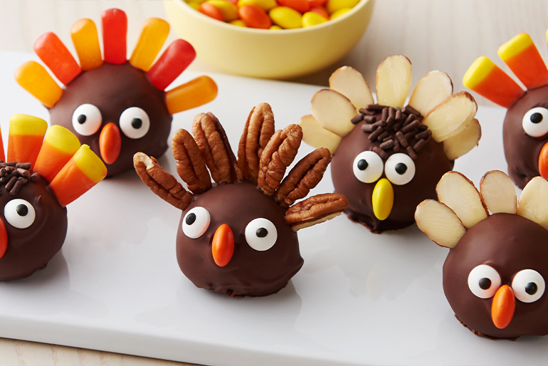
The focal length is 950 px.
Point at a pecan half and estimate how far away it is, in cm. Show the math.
Location: (255, 139)
Edges: (245, 178), (265, 103)
Apparent size = √((265 - 245)² + (178 - 103)²) = 78 px
Actual size ≈ 2.3 cm
Depth = focal length × actual size / apparent size = 950 × 2.3 / 78 = 28.0 cm
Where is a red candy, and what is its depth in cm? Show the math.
Location: (114, 35)
Edges: (113, 8), (116, 64)
Apparent size = √((116 - 113)² + (64 - 8)²) = 56 px
Actual size ≈ 1.9 cm
Depth = focal length × actual size / apparent size = 950 × 1.9 / 56 = 32.2 cm
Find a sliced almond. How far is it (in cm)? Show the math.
Location: (461, 198)
Edges: (443, 174), (480, 221)
Apparent size = √((480 - 443)² + (221 - 174)²) = 60 px
Actual size ≈ 1.7 cm
Depth = focal length × actual size / apparent size = 950 × 1.7 / 60 = 26.9 cm
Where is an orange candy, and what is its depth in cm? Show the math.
Location: (255, 17)
Edges: (238, 8), (271, 25)
Apparent size = √((271 - 238)² + (25 - 8)²) = 37 px
Actual size ≈ 1.4 cm
Depth = focal length × actual size / apparent size = 950 × 1.4 / 37 = 35.9 cm
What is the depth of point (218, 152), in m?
0.28
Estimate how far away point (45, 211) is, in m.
0.28
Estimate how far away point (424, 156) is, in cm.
29.7
